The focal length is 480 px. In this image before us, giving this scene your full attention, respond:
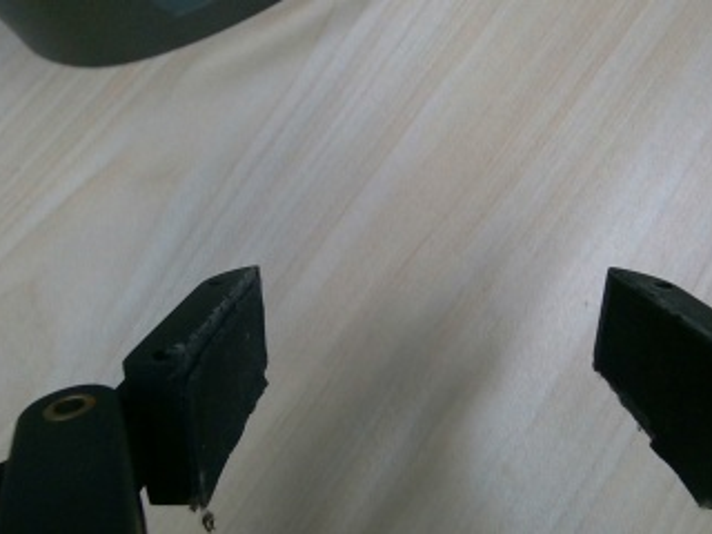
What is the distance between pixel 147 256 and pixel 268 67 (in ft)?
0.232

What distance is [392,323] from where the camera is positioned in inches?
5.73

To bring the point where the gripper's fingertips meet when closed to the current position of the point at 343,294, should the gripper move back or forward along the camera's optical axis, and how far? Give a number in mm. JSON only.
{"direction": "forward", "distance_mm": 35}

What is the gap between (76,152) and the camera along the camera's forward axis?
15.6 centimetres

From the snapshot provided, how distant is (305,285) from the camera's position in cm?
14.8

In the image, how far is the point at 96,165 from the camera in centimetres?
15.5

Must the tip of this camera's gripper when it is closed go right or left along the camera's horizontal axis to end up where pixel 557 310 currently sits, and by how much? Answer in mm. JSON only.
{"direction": "right", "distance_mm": 44}

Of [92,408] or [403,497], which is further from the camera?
[403,497]

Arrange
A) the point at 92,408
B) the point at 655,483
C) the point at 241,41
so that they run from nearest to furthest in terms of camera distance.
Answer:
the point at 92,408 < the point at 655,483 < the point at 241,41

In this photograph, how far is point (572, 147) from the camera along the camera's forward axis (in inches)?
6.00

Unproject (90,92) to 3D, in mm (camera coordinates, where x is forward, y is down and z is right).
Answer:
(158, -55, -84)

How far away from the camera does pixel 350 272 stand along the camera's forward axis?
0.486 ft

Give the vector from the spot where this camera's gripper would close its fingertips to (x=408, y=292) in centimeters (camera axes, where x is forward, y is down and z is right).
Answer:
(3.4, 0.0, -0.1)

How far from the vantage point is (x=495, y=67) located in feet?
0.513

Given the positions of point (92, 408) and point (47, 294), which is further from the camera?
point (47, 294)

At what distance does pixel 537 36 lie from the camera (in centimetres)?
15.8

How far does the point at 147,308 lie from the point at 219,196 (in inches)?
1.56

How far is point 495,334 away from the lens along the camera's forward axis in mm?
144

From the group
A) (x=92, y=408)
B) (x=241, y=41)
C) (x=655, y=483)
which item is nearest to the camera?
(x=92, y=408)

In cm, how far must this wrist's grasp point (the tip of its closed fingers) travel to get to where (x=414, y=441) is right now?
5.2

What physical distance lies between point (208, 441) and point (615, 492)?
124mm

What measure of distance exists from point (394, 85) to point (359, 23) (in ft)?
0.081

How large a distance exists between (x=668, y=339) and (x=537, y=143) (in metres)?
0.093

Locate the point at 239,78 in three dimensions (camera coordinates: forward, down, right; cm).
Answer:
(15.8, -6.0, -3.7)

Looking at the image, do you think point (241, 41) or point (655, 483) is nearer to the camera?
point (655, 483)

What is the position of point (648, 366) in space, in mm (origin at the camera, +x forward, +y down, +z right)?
(80, 17, 51)
